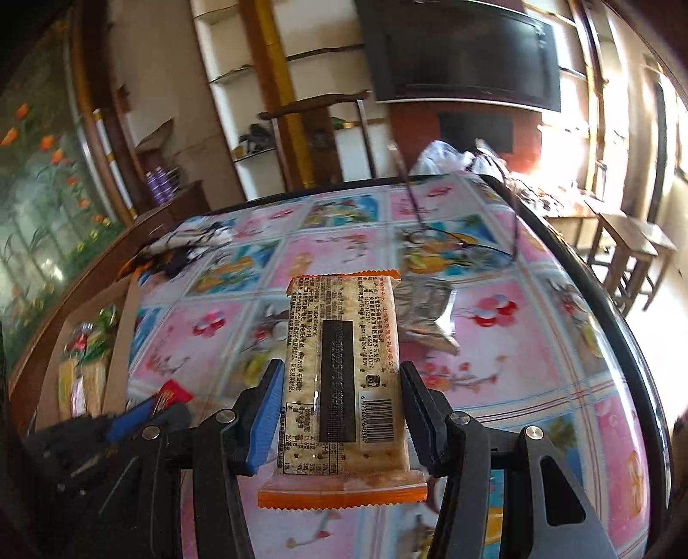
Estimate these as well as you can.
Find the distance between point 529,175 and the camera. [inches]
51.8 inches
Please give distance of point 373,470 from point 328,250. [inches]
11.6 inches
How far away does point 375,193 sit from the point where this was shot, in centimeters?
48.4 centimeters
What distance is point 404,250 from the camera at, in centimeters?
31.5 centimeters
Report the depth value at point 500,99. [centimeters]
95.6 centimeters
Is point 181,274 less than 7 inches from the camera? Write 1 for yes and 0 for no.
0
